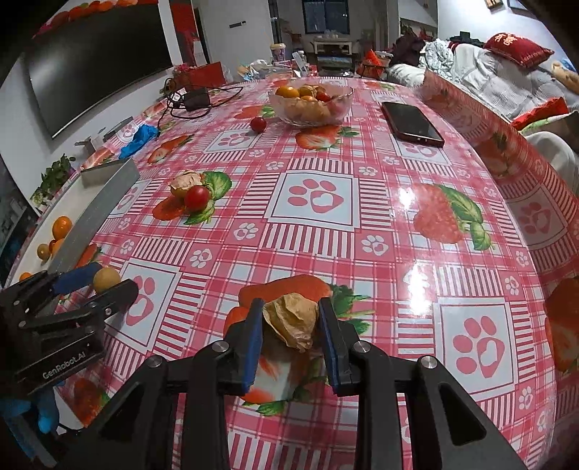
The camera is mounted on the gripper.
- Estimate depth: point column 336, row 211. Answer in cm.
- Around 17.4 cm.
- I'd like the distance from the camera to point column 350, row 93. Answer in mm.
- Around 241 mm.
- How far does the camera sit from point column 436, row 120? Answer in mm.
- Around 293 mm.
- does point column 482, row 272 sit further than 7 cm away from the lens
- Yes.
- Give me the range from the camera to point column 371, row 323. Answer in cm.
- Around 11.8 cm.
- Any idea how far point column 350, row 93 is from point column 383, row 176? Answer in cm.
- Around 14.6 cm.
